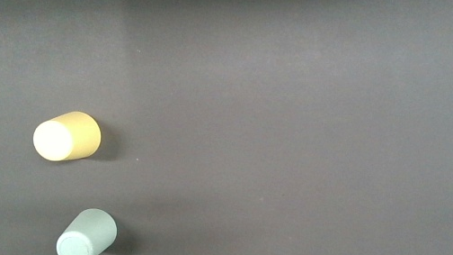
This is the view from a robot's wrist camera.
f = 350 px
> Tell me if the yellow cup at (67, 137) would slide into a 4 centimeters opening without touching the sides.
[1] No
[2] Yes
[1] No
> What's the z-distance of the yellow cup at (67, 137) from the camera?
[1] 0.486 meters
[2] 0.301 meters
[1] 0.486 meters
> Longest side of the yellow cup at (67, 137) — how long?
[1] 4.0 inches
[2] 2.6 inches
[1] 4.0 inches
